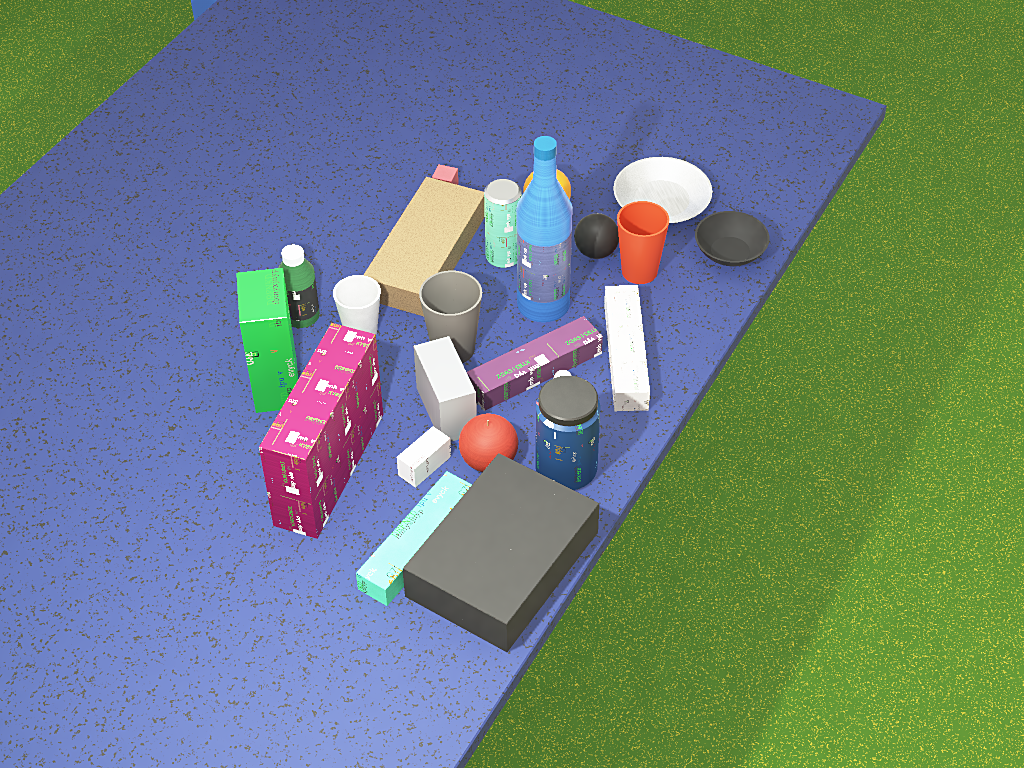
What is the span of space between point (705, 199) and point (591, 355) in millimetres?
356

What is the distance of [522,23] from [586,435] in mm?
1008

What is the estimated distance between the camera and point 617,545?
10.576ft

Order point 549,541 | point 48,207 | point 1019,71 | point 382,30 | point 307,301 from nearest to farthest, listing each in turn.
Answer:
point 549,541, point 307,301, point 48,207, point 382,30, point 1019,71

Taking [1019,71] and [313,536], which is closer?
[313,536]

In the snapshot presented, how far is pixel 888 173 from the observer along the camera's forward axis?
3903mm

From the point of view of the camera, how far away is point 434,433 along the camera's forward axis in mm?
2276

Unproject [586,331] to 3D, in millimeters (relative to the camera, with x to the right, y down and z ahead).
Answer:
(104, -73, 2399)

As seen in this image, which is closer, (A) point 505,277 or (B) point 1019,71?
(A) point 505,277

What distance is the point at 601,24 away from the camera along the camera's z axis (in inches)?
114.99

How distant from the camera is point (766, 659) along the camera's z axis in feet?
10.030

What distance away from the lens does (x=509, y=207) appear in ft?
8.015

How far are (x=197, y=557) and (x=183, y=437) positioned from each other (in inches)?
7.98

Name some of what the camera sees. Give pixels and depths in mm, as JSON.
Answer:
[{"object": "ball", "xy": [596, 236], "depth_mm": 2498}, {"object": "cup", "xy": [641, 240], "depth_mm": 2433}]

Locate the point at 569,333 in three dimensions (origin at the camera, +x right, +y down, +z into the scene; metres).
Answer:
(0.080, -0.070, 2.397)

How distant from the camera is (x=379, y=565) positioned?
2.141m

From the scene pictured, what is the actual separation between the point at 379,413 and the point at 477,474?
16.3 cm

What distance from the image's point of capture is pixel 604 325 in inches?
96.79
